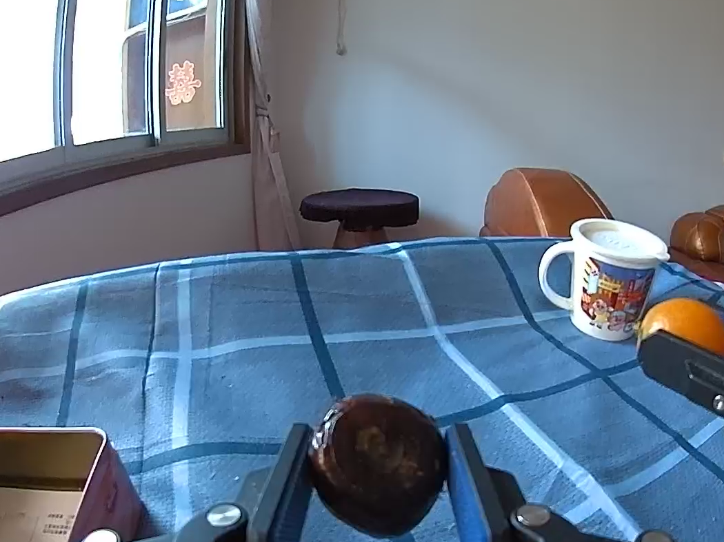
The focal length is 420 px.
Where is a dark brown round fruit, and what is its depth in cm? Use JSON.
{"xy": [378, 464], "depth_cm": 10.3}
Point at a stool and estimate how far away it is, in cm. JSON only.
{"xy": [360, 209], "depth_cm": 195.1}
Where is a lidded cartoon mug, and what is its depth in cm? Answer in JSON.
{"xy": [602, 282], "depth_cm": 33.9}
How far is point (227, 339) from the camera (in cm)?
31.4
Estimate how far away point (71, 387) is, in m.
0.26
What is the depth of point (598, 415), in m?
0.26
